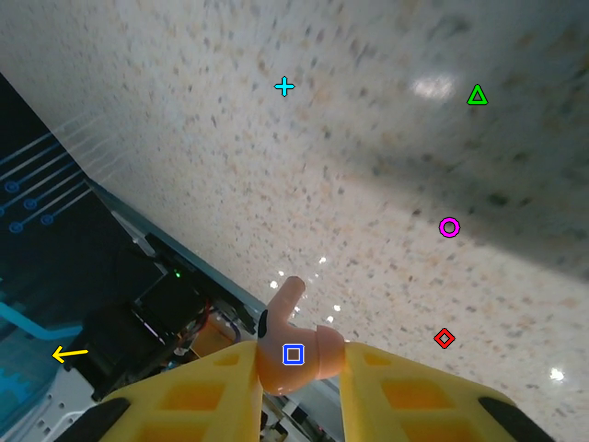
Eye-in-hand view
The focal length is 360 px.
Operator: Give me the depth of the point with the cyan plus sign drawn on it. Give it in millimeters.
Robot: Depth: 97 mm.
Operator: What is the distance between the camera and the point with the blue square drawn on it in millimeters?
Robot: It's about 85 mm away.
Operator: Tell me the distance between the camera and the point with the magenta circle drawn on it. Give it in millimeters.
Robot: About 91 mm from the camera.
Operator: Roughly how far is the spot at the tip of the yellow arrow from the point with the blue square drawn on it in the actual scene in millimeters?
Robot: Estimated: 736 mm.
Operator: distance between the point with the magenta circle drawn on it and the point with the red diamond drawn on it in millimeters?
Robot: roughly 61 mm
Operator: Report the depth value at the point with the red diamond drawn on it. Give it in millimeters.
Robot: Roughly 133 mm.
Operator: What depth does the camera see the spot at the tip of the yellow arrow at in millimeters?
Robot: 642 mm or so.
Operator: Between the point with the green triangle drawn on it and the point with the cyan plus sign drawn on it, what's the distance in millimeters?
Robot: Somewhere around 51 mm.
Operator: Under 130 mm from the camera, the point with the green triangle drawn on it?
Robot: yes
